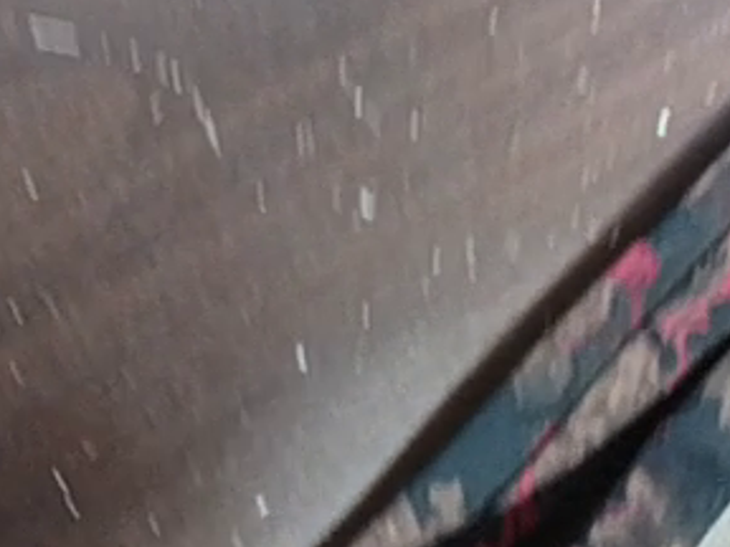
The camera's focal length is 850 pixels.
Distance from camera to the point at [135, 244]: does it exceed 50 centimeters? No
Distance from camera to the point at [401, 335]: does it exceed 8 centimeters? Yes
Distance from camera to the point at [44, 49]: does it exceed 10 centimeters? Yes
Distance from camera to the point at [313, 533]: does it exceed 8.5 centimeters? Yes
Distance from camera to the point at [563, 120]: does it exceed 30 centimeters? No
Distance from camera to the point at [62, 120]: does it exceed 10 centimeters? Yes
